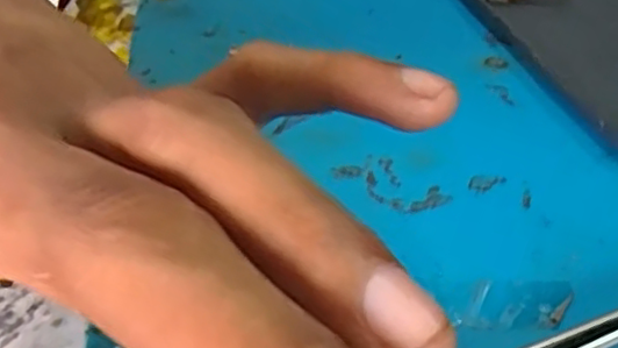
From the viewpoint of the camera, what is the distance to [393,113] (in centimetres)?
12.1

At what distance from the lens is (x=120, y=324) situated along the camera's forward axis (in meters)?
0.084

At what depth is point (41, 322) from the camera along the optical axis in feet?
0.503

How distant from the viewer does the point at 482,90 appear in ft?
0.636

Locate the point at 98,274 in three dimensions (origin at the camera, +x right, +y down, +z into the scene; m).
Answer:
(-0.022, 0.011, 0.084)

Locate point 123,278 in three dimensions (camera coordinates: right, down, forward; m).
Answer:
(-0.019, 0.011, 0.082)

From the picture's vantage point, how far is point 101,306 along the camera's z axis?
0.279 feet

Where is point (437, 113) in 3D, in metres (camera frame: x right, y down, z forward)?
(0.022, -0.010, 0.117)

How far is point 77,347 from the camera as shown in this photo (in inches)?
5.77

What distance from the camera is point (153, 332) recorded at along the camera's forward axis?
0.262 ft

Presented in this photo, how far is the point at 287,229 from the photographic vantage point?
3.40 inches

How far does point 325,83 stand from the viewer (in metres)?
0.125
